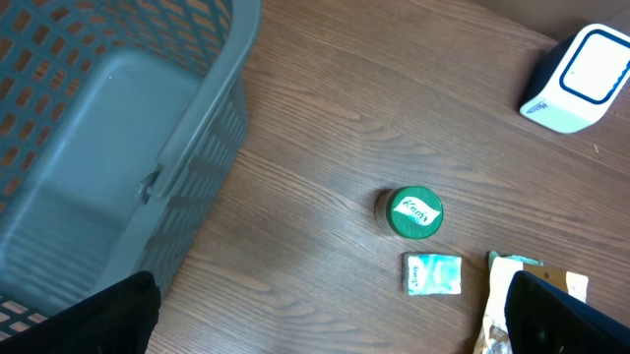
Query: To reach the small teal packet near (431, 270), does the grey basket near (123, 114) need to go left or right, judging by the image?
Result: Right.
Query: Toward the grey basket near (123, 114): must the green-capped bottle shift left or right in the frame?
Result: Left.
Query: Which is it in the photo: is the green-capped bottle up or down from the small teal packet?
Result: Up.
Query: For grasp planning: is the width of the green-capped bottle more than 2.7cm?
Result: Yep.
Query: Is the width of the small teal packet larger than 7.7cm?
Result: Nope.
Query: Toward the grey basket near (123, 114) in the image: is the green-capped bottle moved up or down?
Result: Up.
